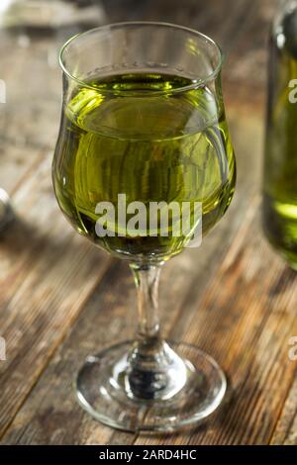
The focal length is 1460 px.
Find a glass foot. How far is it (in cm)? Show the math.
Location: (159, 409)
Endpoints: (76, 391), (225, 389)
Span in the image = √((225 - 76)² + (391 - 389)²) = 149 px
True span ≈ 6.5 cm
Depth = focal length · true span / span in the image = 1460 · 6.5 / 149 = 63.7 cm
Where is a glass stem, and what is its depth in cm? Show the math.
Location: (150, 345)
Endpoints: (145, 265), (155, 398)
Span in the image = √((155 - 145)² + (398 - 265)²) = 133 px
True span ≈ 5.9 cm
Depth = focal length · true span / span in the image = 1460 · 5.9 / 133 = 64.8 cm
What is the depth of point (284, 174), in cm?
71.9
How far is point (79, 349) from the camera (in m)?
0.661
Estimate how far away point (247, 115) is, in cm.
83.7
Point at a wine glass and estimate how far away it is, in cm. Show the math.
Location: (142, 200)
Endpoints: (139, 22), (150, 428)
Span in the image = √((150 - 139)² + (428 - 22)²) = 406 px
True span ≈ 16.1 cm
Depth = focal length · true span / span in the image = 1460 · 16.1 / 406 = 57.9 cm
